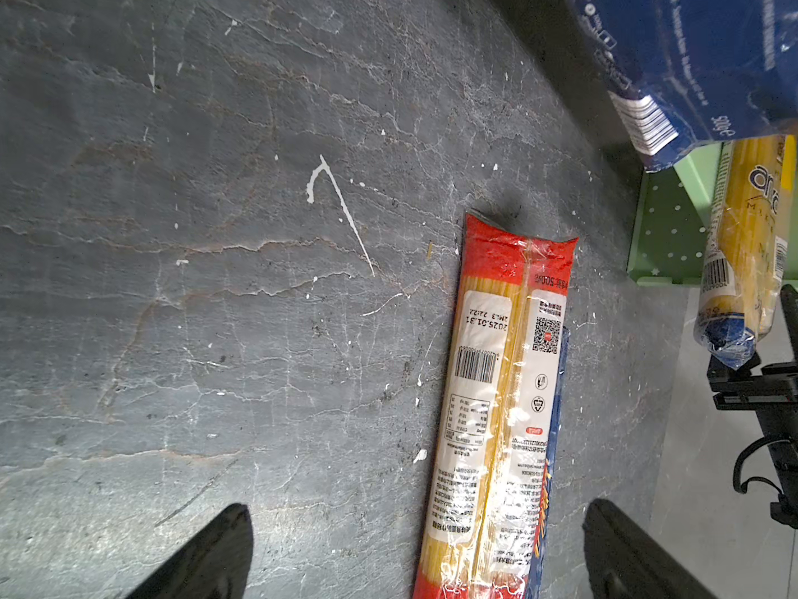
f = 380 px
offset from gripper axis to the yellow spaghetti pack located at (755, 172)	242 millimeters right, 50 millimeters up
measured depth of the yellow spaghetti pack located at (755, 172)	267 millimeters
